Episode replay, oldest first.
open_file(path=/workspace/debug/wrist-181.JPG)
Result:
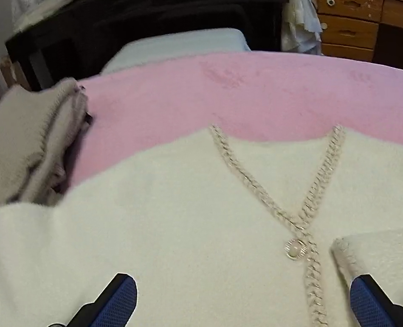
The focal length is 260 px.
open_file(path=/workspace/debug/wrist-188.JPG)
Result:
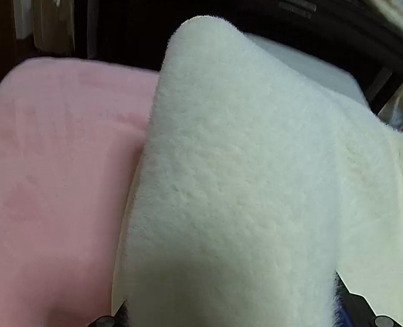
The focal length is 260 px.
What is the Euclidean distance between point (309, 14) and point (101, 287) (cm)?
96.7 centimeters.
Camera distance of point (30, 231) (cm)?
26.3 centimeters.
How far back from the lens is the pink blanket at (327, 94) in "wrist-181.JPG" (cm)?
42.5 centimeters.
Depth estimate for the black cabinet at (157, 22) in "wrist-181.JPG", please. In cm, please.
115.2 centimeters.
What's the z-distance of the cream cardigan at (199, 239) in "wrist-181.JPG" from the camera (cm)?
26.2 centimeters.
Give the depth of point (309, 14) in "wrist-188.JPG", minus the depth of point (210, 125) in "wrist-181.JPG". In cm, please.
37.0 centimeters.
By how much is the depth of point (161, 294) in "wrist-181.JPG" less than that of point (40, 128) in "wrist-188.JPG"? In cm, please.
13.0 centimeters.
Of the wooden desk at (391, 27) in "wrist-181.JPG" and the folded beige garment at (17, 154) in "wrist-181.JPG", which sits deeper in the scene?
The wooden desk.
